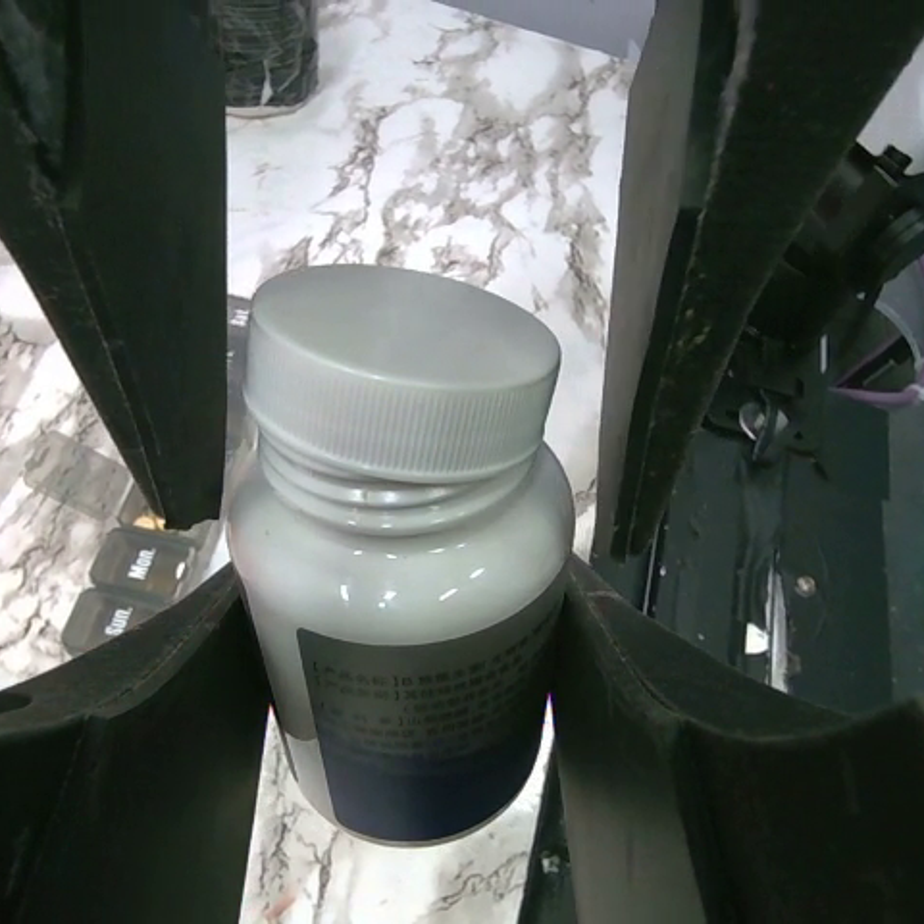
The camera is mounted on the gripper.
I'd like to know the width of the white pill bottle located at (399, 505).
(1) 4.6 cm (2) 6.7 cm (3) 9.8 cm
1
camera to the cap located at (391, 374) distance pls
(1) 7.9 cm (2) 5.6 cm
1
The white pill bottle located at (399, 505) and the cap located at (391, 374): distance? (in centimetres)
1.7 cm
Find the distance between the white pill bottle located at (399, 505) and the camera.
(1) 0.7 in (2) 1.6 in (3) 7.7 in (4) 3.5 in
4
